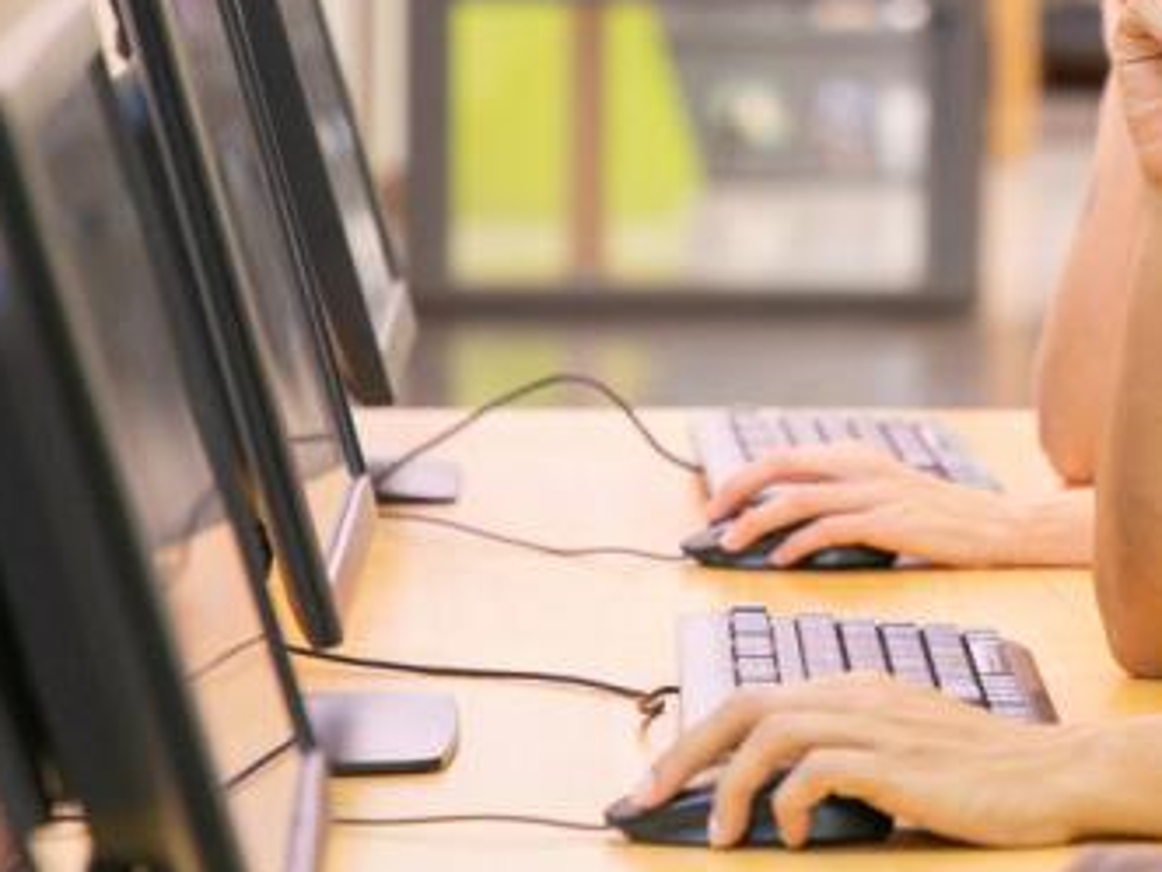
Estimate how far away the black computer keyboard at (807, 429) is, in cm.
368.5
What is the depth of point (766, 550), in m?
3.332
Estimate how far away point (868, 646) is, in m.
2.975
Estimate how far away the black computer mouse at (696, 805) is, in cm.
270.0
